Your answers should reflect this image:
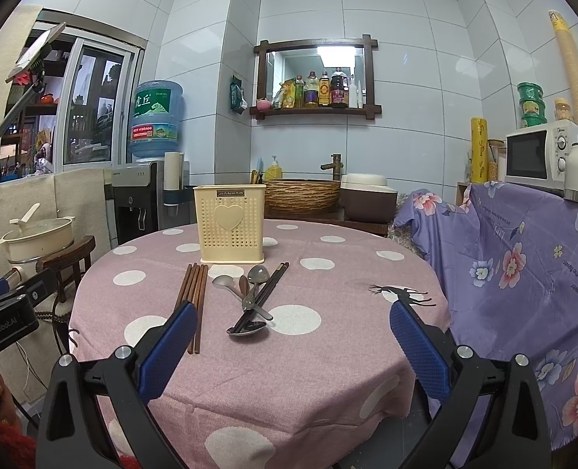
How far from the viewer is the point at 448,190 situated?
116.8cm

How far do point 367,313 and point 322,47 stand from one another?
1.524m

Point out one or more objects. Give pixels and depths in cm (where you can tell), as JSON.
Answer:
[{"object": "microwave", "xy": [540, 154]}, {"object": "cream perforated utensil holder", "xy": [230, 224], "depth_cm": 45.3}]

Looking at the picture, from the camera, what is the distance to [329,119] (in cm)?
126.3

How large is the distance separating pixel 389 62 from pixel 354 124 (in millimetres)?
492

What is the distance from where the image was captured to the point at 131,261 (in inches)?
17.86

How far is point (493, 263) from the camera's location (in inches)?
26.83

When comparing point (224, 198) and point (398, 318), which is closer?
point (398, 318)

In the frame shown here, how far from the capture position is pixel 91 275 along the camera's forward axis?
0.359 metres

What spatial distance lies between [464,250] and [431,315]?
0.697 metres

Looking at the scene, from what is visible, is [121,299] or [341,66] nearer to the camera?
[121,299]

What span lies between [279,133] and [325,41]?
2.228 ft

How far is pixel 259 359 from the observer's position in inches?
8.65

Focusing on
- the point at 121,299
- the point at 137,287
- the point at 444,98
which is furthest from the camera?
the point at 444,98

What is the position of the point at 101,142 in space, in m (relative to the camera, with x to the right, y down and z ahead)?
(-0.997, -0.486, 0.904)

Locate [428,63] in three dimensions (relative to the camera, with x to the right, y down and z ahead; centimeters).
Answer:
(84.6, -104.4, 99.0)

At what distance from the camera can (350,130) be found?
1248 millimetres

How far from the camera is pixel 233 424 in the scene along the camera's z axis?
151mm
